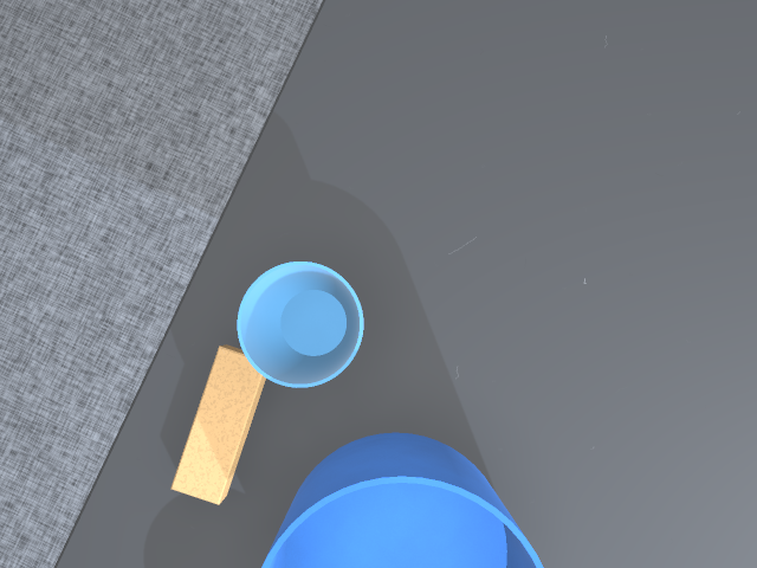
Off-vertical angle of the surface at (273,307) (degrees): 16
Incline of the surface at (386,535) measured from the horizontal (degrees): 0
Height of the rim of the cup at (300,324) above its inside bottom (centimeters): 5.8
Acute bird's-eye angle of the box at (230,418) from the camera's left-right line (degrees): 72
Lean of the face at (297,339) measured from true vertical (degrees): 90
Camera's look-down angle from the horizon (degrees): 87
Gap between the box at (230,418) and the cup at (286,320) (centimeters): 0.6
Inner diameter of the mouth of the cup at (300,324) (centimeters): 5.4
